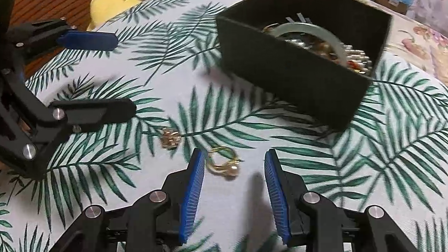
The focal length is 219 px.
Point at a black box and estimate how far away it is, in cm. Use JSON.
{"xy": [292, 75], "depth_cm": 15.0}
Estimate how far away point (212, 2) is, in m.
0.316
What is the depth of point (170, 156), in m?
0.149
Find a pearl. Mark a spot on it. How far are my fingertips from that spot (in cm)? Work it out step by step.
Where the fingertips would meet: pixel (236, 161), depth ≈ 12.9 cm
Pearl: pixel (223, 161), depth ≈ 14.4 cm
Ahead = object depth - fingertip depth = 14.4 - 12.9 = 1.5 cm
Right of the fingertips ≈ -0.9 cm
Down from the fingertips ≈ 0.4 cm
Distance = √(ahead² + right² + down²) = √(1.5² + (-0.9)² + 0.4²) = 1.8 cm
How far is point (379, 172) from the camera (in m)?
0.126
